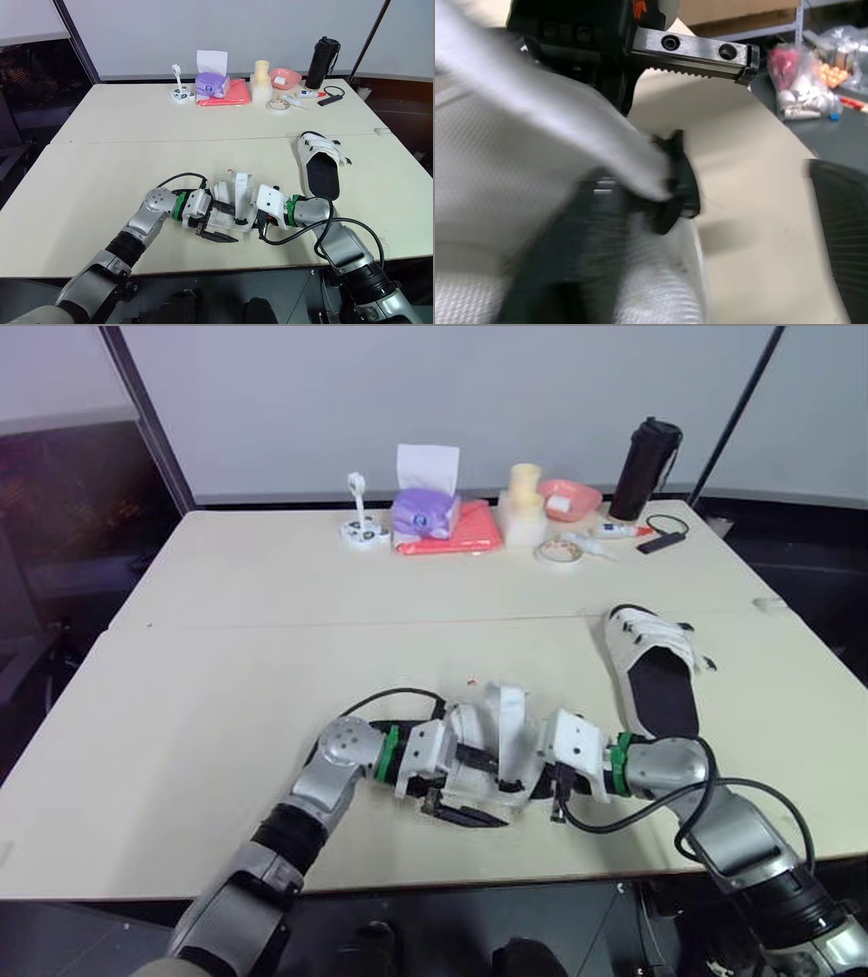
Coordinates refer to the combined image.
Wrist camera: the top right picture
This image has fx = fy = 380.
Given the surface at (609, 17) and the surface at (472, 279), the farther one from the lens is the surface at (609, 17).
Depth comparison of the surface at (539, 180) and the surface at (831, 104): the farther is the surface at (831, 104).
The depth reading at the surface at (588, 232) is 2.7 inches.
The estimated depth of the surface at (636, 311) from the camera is 3.4 inches.
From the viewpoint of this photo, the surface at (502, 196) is 3.8 inches away.
